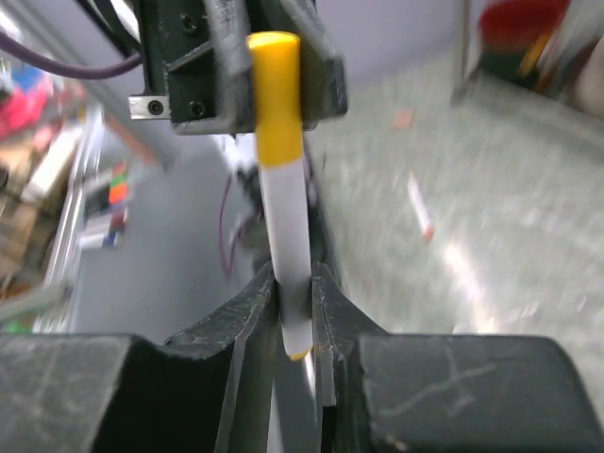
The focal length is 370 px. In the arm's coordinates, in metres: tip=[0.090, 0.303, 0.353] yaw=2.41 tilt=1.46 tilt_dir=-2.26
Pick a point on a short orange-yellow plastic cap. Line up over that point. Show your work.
Short orange-yellow plastic cap: at (275, 94)
Where the gripper would land: (414, 396)
Offset right in the picture ~ 0.027 m, after correcting for the viewing angle (in raw pixels, the point is left of the landing spot)
Offset up in the picture ~ 0.006 m
Picture right, in the arm's axes = (cos(yaw), sin(yaw)) = (cos(2.41), sin(2.41)) = (-0.744, 0.668)
Picture up, in the arm's axes = (-sin(yaw), cos(yaw)) = (-0.668, -0.744)
Move = offset right * picture right + offset up * picture up = 0.027 * (-0.744, 0.668) + 0.006 * (-0.668, -0.744) = (-0.024, 0.014) m
Target = tip + move = (0.090, 0.303) + (-0.024, 0.014) = (0.066, 0.317) m
Length of the move = sqrt((-0.024)**2 + 0.014**2) = 0.028 m
Lined up before the move (within 0.02 m)? 0.028 >= 0.02, so no
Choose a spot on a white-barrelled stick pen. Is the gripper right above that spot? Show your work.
White-barrelled stick pen: at (286, 236)
Where the gripper would land: (414, 396)
Offset right in the picture ~ 0.011 m, after correcting for the viewing angle (in raw pixels, the point is left of the landing spot)
Offset up in the picture ~ -0.006 m, after correcting for the viewing angle (in raw pixels, the point is above the landing spot)
Picture right, in the arm's axes = (cos(yaw), sin(yaw)) = (cos(2.41), sin(2.41)) = (-0.744, 0.668)
Picture up, in the arm's axes = (-sin(yaw), cos(yaw)) = (-0.668, -0.744)
Move = offset right * picture right + offset up * picture up = 0.011 * (-0.744, 0.668) + (-0.006) * (-0.668, -0.744) = (-0.004, 0.012) m
Target = tip + move = (0.090, 0.303) + (-0.004, 0.012) = (0.086, 0.315) m
Length of the move = sqrt((-0.004)**2 + 0.012**2) = 0.013 m
Lined up (within 0.02 m)? 0.013 < 0.02, so yes
